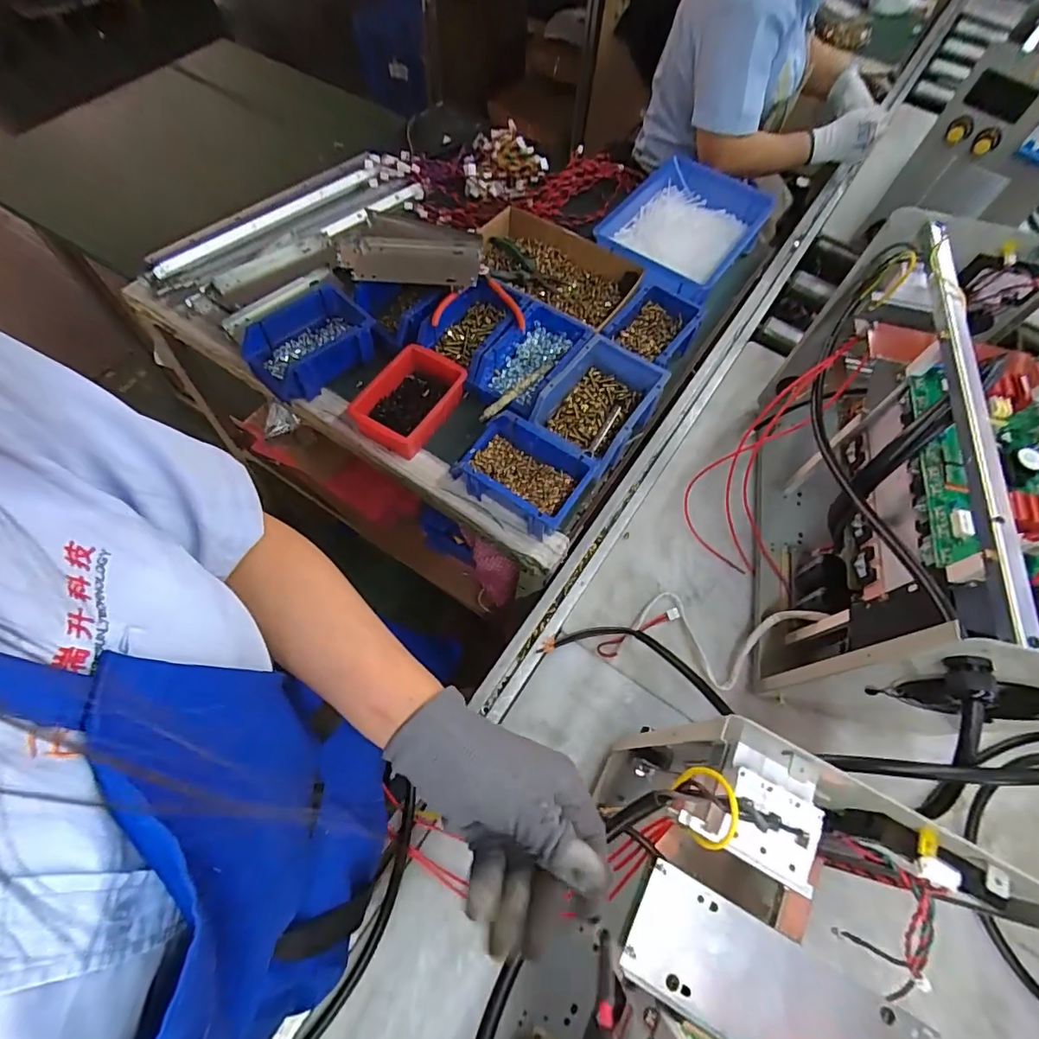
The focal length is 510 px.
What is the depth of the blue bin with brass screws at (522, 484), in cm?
64.5
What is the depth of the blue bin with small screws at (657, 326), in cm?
76.3
